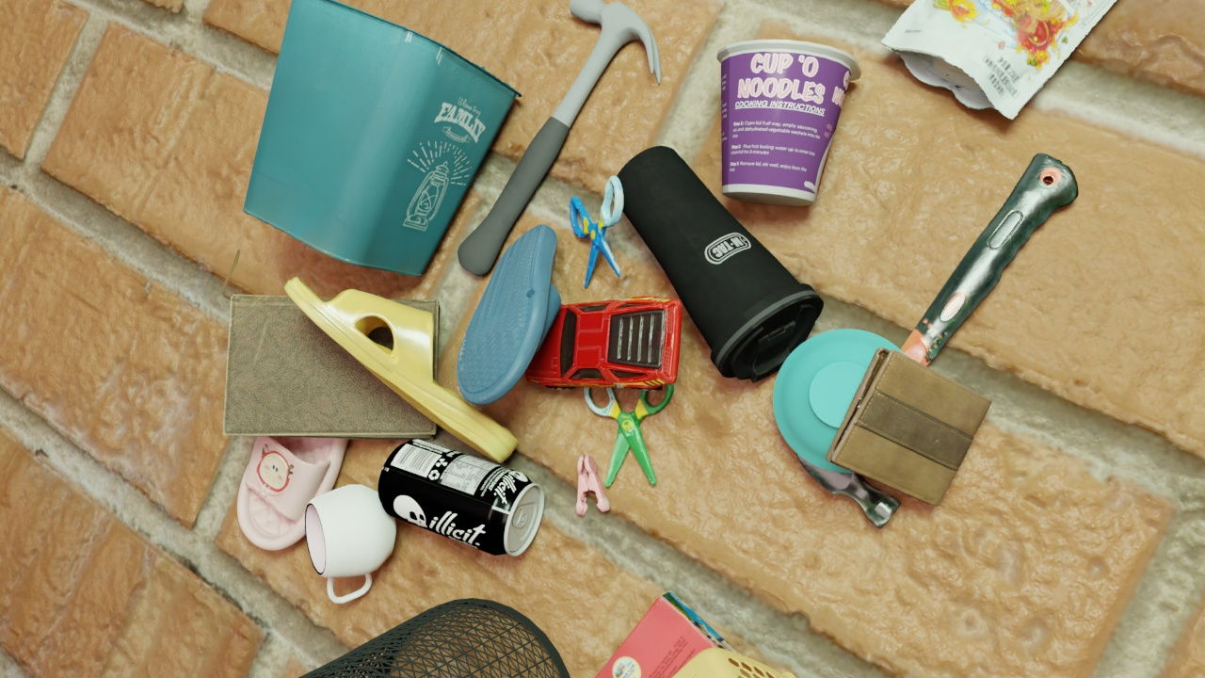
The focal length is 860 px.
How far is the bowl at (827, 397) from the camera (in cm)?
70.6
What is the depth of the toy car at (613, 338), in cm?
79.5
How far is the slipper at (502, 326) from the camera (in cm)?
80.7
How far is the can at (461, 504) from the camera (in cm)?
83.0
